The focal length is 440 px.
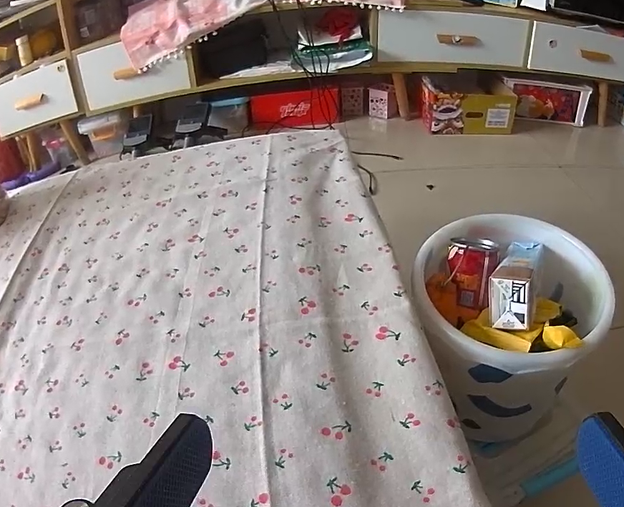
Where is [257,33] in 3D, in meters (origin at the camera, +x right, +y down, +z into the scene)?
(-0.192, -0.679, 1.250)

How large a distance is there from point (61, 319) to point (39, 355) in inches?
1.66

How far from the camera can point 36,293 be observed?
0.401 metres

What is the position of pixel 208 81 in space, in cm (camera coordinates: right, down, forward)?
(-33.0, -52.3, 125.7)

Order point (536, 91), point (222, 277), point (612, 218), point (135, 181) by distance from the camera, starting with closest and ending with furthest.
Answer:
point (222, 277)
point (135, 181)
point (612, 218)
point (536, 91)

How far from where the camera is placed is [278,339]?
32.0 cm

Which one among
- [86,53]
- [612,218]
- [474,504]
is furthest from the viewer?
[86,53]

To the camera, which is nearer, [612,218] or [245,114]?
[612,218]

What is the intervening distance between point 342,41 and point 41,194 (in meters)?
0.954

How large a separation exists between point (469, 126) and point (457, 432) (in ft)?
3.914

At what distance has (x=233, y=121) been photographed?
1354 millimetres

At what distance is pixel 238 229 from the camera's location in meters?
0.432

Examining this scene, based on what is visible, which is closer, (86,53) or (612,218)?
(612,218)

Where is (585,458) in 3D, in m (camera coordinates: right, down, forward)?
(0.067, 0.051, 0.086)

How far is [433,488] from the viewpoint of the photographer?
22.2cm

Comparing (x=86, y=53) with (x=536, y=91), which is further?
(x=536, y=91)

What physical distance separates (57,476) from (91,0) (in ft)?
4.689

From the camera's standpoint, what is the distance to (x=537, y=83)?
126.6 cm

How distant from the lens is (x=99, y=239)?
454 millimetres

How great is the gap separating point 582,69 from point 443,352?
133.8cm

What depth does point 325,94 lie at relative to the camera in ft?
4.381

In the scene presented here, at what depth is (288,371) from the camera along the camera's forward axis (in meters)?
0.296

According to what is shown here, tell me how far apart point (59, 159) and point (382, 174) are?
116.9 cm
